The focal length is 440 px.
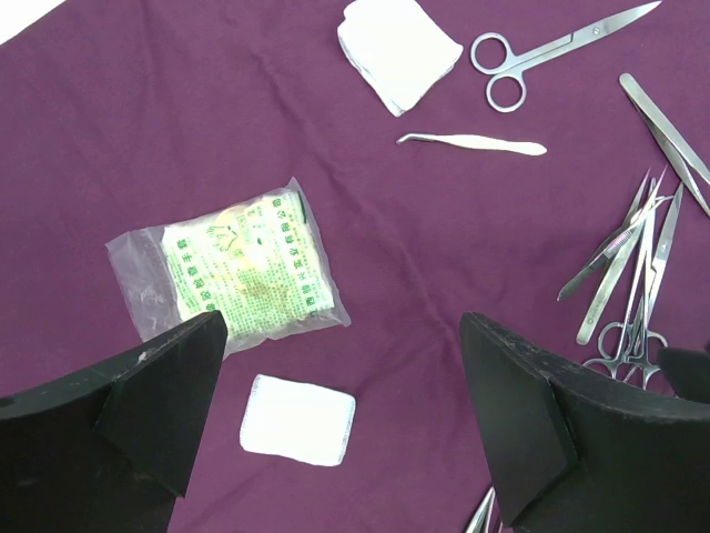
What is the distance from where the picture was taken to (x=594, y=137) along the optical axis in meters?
0.294

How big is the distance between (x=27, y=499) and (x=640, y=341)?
13.66 inches

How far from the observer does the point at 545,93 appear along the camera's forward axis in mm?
288

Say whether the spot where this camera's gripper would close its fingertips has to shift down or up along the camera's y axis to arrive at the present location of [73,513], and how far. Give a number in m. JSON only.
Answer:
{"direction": "down", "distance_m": 0.025}

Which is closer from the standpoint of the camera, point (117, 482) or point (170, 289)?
point (117, 482)

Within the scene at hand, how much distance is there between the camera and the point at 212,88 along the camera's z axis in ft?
0.877

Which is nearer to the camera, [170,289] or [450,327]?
[170,289]

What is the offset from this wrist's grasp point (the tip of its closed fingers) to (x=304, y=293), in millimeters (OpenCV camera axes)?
(-26, -4, 111)

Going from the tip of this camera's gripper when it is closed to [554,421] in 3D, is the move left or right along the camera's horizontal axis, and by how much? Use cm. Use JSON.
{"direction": "right", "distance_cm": 4.2}

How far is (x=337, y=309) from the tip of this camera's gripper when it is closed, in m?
0.125

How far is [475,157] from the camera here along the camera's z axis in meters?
0.286

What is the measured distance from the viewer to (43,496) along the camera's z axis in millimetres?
66

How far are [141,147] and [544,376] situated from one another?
265 mm

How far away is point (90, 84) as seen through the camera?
260 mm

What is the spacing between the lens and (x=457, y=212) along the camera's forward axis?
287mm

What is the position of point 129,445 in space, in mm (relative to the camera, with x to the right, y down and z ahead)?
(-48, 36, 89)

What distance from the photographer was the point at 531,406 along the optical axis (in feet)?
0.297

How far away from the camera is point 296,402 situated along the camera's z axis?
280 mm

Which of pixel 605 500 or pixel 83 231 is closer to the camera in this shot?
pixel 605 500

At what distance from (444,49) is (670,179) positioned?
18.4 centimetres

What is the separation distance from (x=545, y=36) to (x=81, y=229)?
1.058ft

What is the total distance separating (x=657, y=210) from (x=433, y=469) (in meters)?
0.238

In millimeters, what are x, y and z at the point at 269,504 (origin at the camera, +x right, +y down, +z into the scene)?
(-58, 152, 283)

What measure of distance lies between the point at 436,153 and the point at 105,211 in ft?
0.692

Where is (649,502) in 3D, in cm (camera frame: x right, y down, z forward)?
(4.0, 3.1, 5.8)
